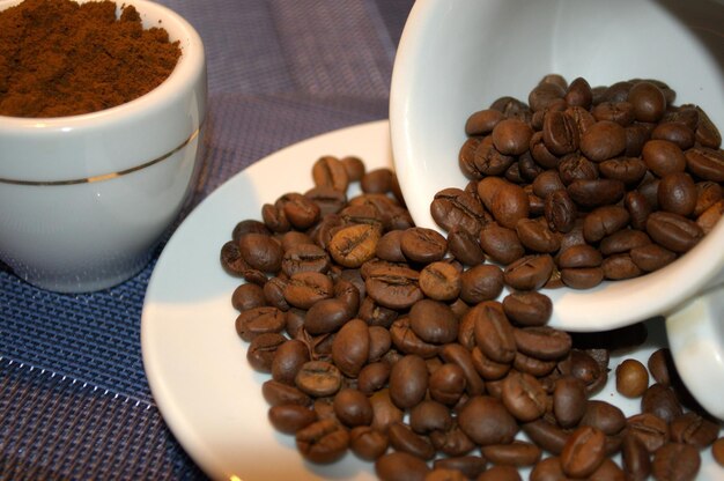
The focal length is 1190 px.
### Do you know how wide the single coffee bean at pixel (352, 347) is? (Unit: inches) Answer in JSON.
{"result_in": 0.3}

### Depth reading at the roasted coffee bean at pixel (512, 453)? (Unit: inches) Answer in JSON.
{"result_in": 8.2}

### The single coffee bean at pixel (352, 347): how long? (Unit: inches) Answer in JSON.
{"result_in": 0.4}

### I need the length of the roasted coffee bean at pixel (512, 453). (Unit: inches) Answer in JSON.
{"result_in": 0.4}

